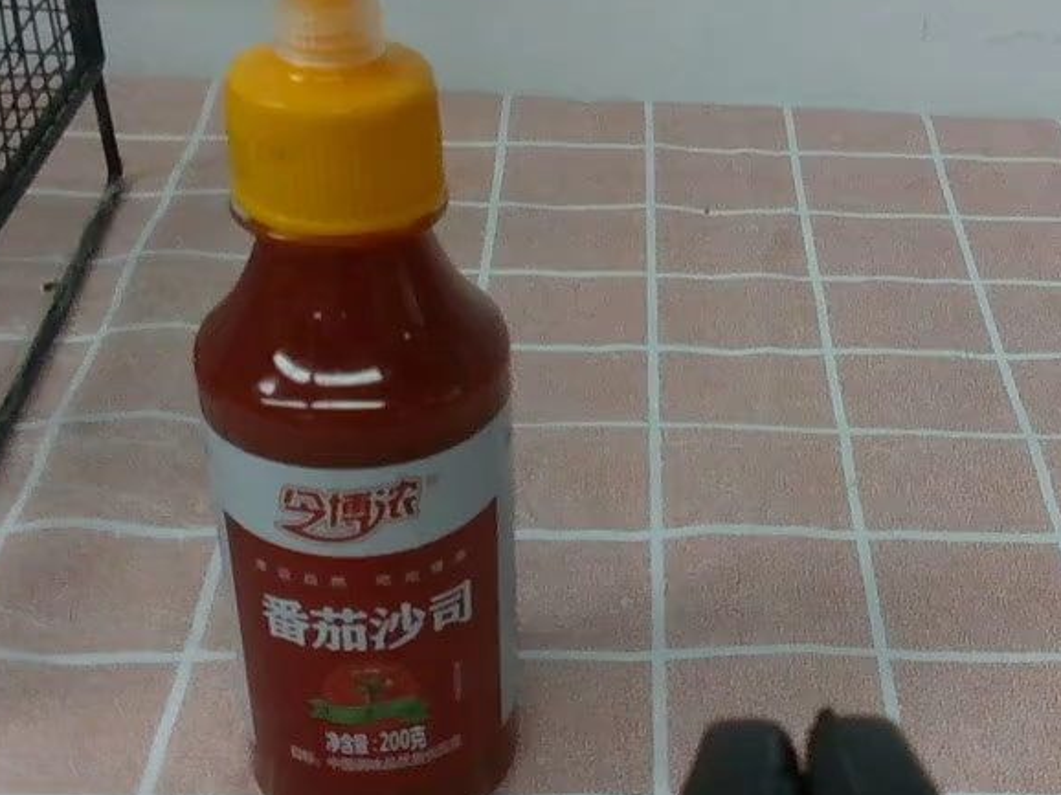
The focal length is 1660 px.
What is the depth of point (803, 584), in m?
0.412
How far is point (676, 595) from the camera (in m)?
0.407
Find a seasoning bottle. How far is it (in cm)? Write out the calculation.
Location: (351, 349)
Edges: (194, 362), (510, 346)
Span in pixels = √((510 - 194)² + (362 - 346)²) = 316 px
Actual span ≈ 5.6 cm
Distance = focal length × actual span / span in pixels = 1660 × 5.6 / 316 = 29.4 cm
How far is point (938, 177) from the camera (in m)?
0.579
